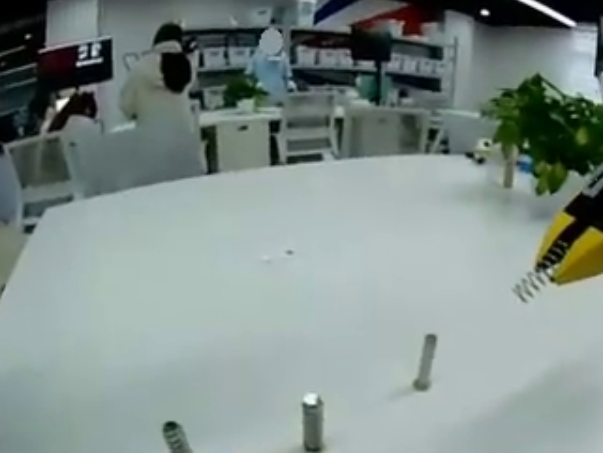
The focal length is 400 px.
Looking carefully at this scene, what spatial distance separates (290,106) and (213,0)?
3.509m

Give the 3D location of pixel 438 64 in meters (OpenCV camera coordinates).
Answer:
(2.293, -2.949, 6.361)

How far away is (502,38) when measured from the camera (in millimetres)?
6102

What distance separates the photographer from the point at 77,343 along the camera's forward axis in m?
0.414

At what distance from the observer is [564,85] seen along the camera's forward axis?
513.2 centimetres

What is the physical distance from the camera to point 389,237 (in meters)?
0.684

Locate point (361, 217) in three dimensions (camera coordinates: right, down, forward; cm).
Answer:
(11.8, -1.9, 78.2)

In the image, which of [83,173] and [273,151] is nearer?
[83,173]

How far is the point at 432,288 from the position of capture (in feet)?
1.689

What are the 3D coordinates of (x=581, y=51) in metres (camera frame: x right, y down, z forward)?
(4.254, -3.050, 4.776)

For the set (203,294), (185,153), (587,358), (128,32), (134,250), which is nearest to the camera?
(587,358)

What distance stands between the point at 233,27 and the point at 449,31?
3875mm

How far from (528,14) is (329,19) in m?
3.405

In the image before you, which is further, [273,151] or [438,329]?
[273,151]

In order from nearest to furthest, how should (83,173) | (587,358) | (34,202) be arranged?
(587,358), (83,173), (34,202)

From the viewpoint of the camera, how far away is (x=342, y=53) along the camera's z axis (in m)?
5.669

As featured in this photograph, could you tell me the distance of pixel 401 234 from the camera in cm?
69.9

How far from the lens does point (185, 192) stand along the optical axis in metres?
0.996

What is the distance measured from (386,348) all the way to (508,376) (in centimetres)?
13.4

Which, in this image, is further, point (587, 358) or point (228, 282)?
point (228, 282)

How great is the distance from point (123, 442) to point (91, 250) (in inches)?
18.69

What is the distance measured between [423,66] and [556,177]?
20.788ft

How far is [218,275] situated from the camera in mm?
565
